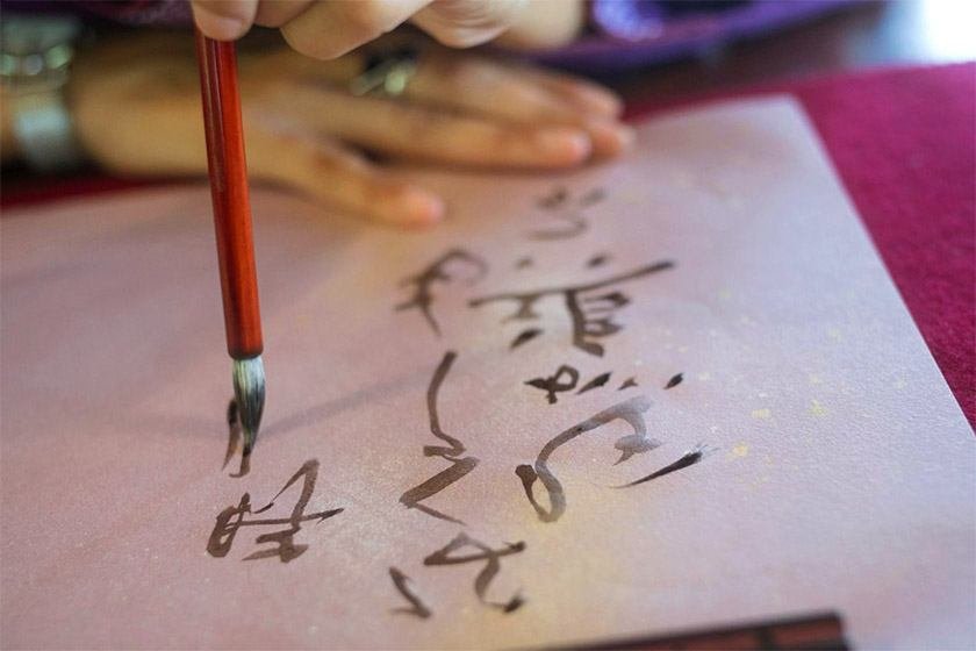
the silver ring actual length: 20 mm
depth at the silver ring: 468 mm
